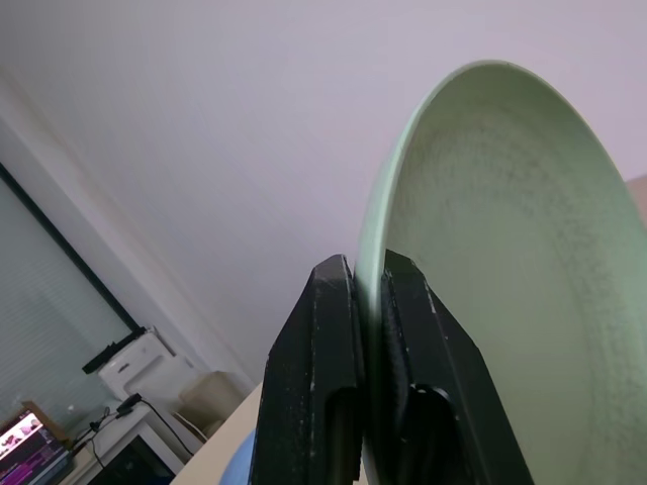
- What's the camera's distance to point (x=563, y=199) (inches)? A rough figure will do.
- 7 in
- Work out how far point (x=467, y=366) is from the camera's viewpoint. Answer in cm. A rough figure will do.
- 6 cm
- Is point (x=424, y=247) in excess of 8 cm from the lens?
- yes
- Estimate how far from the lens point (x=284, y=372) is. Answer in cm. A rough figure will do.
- 6 cm
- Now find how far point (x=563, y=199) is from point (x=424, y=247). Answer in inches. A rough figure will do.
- 4 in
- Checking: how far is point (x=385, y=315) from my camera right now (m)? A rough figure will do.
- 0.07 m
